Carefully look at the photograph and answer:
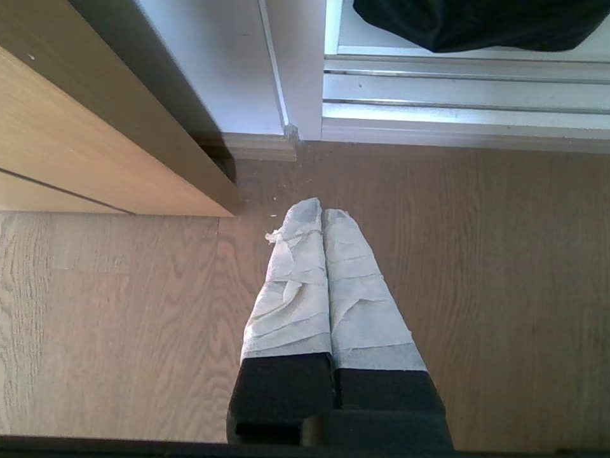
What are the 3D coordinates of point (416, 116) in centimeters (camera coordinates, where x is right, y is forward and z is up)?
(15.4, 59.0, 15.7)

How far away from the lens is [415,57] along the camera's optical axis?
59.6 cm

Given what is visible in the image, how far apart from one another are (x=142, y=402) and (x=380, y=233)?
445mm

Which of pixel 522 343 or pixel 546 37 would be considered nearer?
pixel 546 37

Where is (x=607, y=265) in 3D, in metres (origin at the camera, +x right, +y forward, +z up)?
(0.442, 0.631, -0.054)

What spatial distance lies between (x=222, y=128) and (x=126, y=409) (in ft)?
1.46

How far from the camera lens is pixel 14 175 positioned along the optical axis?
0.36 meters

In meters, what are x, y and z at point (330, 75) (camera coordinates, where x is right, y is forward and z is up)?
(0.034, 0.596, 0.220)

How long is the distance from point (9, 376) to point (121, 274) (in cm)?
23.8

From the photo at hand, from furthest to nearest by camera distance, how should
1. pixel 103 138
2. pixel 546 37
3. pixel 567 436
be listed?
pixel 567 436, pixel 546 37, pixel 103 138

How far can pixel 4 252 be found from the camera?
0.64 metres

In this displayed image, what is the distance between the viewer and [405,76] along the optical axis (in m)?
0.59

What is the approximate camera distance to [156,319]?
624mm

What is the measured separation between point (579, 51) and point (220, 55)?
505mm

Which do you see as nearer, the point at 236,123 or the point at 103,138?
the point at 103,138

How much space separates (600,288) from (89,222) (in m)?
0.78

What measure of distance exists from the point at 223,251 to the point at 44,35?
484mm

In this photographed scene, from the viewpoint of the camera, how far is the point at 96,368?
0.61 meters

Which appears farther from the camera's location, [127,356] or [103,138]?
[127,356]

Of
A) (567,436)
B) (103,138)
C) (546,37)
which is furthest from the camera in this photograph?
(567,436)

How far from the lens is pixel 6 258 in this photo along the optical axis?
2.088 ft

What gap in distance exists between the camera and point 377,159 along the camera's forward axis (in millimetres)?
654

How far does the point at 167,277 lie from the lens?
632 millimetres
